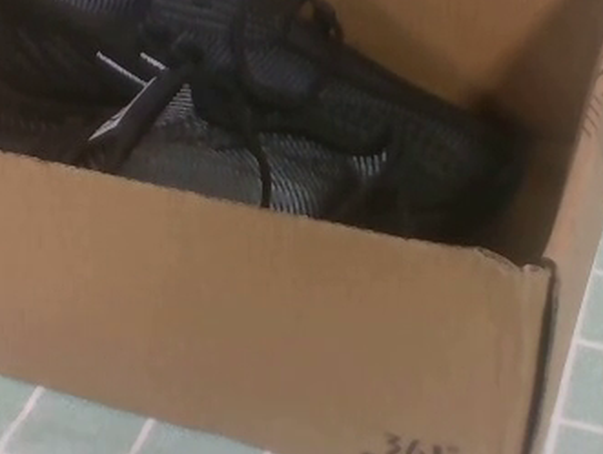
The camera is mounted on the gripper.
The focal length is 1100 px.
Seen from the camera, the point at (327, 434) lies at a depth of 15in.
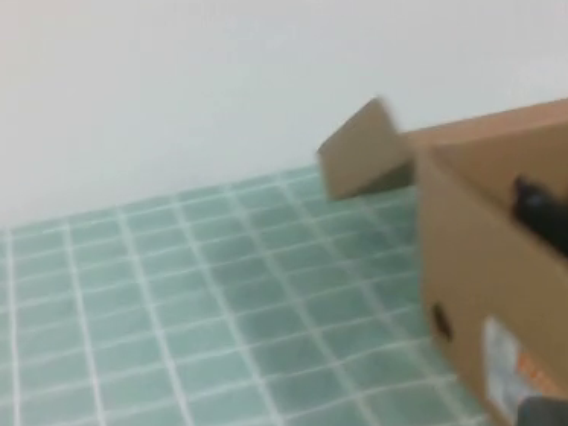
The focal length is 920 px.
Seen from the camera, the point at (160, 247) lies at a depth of 28in.
